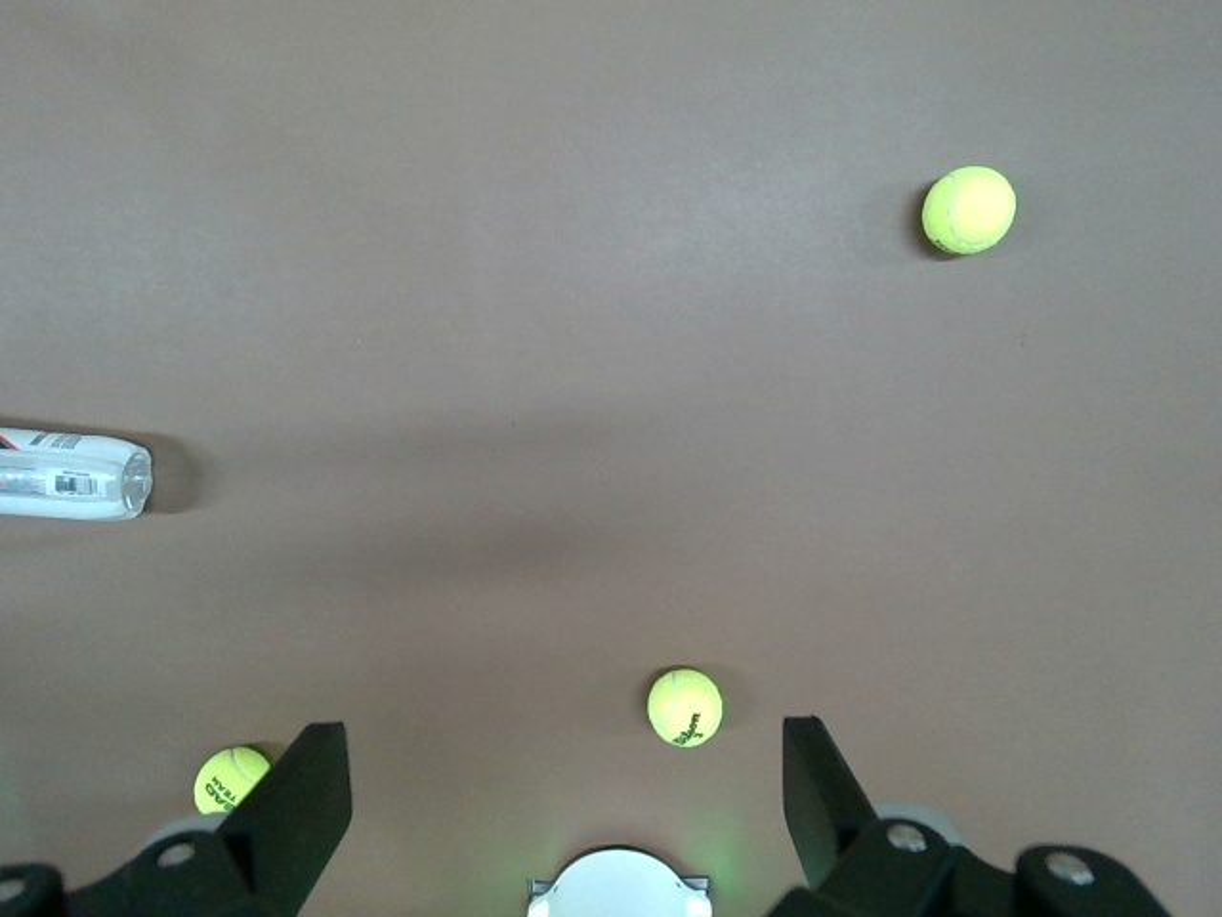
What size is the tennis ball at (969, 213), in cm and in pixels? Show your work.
Physical size ≈ 6.4 cm
Edges: (969, 167), (969, 253)
Size in the image = 253 − 167 = 86 px
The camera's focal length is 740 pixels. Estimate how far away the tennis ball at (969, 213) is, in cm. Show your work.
Depth = focal length × physical size ÷ size in the image = 740 × 6.4 ÷ 86 = 55.1 cm
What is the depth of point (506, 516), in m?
0.680
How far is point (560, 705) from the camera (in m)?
0.720
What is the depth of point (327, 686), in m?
0.724
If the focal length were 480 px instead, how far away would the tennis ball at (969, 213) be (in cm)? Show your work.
Depth = focal length × physical size ÷ size in the image = 480 × 6.4 ÷ 86 = 35.7 cm
